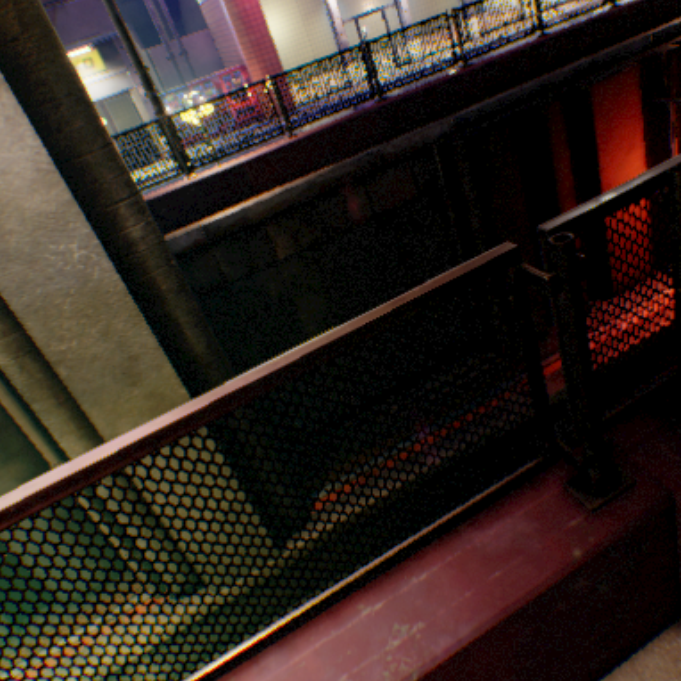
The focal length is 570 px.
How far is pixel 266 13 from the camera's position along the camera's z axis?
87.3 feet

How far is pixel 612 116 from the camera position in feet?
43.2

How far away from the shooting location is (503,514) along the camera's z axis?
8.81 feet

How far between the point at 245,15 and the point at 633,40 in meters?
13.1

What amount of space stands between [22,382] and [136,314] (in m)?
2.13

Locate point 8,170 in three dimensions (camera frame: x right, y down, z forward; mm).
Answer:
(-4430, -2324, 7894)

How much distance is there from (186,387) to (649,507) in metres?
8.61

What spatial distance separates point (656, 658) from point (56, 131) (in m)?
8.99

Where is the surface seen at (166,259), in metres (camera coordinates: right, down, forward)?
(-2.82, -1.37, 9.55)

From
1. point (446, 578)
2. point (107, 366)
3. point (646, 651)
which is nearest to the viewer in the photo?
point (446, 578)

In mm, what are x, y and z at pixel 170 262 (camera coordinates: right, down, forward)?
(-2773, -1324, 9608)

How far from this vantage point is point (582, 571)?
2.42 m

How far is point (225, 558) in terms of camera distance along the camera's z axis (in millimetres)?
11912

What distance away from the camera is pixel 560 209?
13.7 meters

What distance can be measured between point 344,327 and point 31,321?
8.14 meters

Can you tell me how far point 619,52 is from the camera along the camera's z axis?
13247mm

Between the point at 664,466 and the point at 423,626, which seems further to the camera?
the point at 664,466

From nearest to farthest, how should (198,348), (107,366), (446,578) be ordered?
(446,578)
(107,366)
(198,348)

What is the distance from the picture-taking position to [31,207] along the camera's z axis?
817 centimetres

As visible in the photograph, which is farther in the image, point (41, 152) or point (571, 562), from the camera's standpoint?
point (41, 152)

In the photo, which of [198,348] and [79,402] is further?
[198,348]

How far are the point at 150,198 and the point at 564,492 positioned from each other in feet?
34.9

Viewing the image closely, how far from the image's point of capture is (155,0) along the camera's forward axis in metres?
25.1
